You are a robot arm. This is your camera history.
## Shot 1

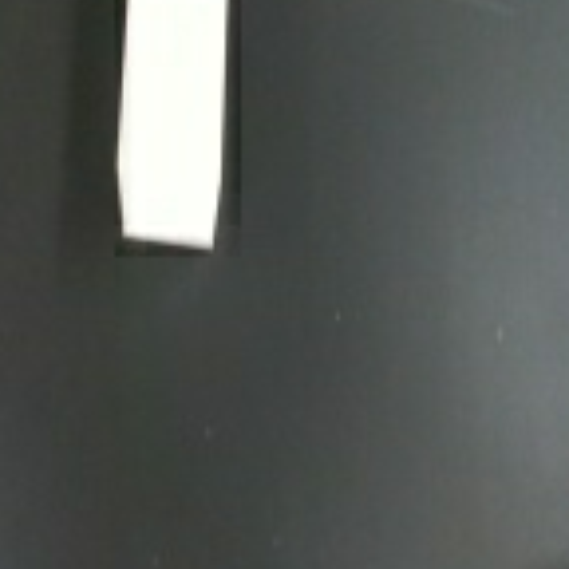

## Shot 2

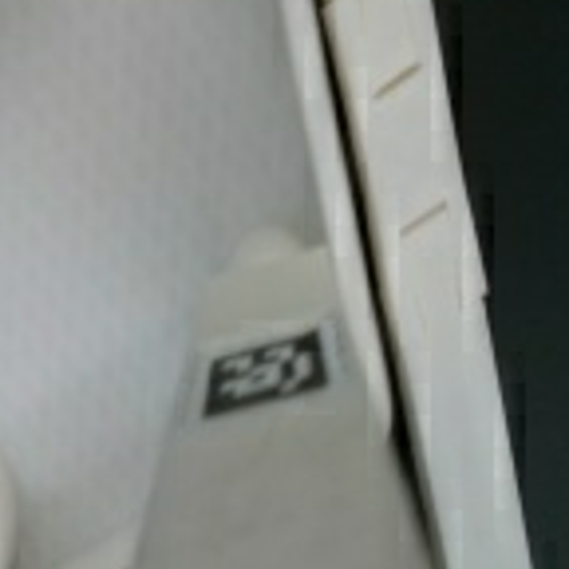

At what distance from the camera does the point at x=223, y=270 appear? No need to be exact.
18 centimeters.
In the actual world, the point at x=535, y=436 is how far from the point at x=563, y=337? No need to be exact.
2 centimeters.
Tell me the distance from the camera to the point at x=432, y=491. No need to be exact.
16 centimeters.
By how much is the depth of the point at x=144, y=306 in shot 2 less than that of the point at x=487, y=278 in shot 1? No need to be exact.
5 centimeters.
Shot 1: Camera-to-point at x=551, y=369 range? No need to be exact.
23 centimeters.
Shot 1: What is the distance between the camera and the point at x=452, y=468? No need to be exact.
21 centimeters.
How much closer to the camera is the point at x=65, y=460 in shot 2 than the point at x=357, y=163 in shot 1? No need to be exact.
5 centimeters.
